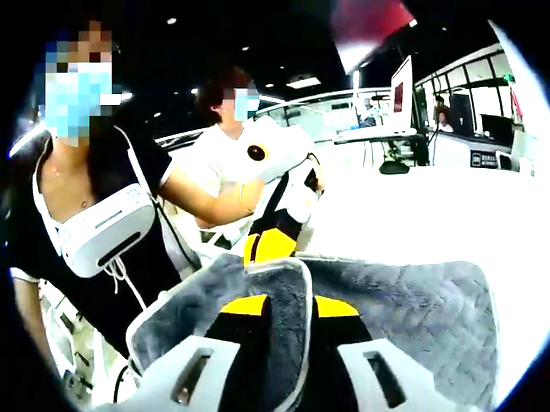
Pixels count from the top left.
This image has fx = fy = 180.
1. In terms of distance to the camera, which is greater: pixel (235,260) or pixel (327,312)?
Pixel (235,260)
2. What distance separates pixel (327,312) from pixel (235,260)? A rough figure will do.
18 centimeters
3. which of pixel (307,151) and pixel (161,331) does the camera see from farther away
Pixel (307,151)
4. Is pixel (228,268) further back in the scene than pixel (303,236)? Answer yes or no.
No
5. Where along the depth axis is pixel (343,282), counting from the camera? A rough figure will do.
15 centimeters
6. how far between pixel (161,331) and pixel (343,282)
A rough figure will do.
17 centimeters
